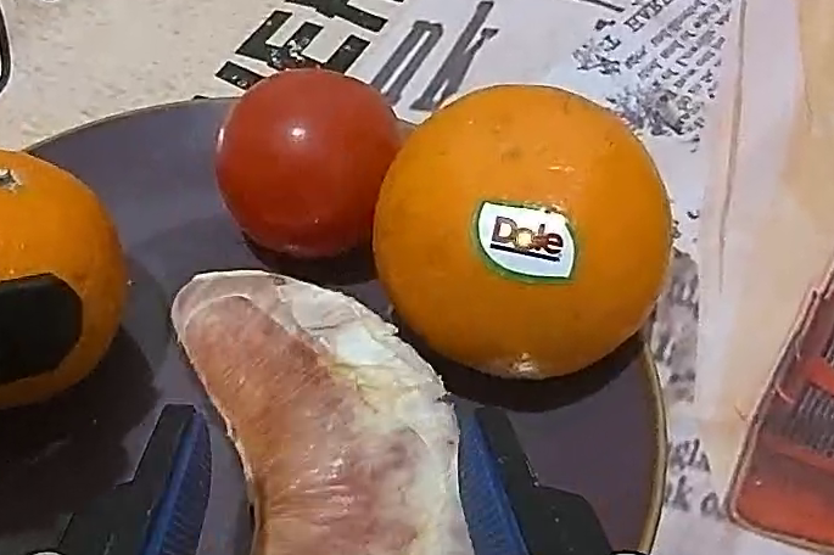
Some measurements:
Operator: With y growing downward, would a filter keeping objects whose y is smaller than the y of the tomato located at (304, 147) keep the mandarin located at (521, 246)?
(A) no
(B) yes
Robot: A
Operator: Sweeping your eyes across this photo in one direction, from which side, left or right, should you start so that the tomato located at (304, 147) is seen before the mandarin located at (521, 246)?
(A) left
(B) right
Robot: A
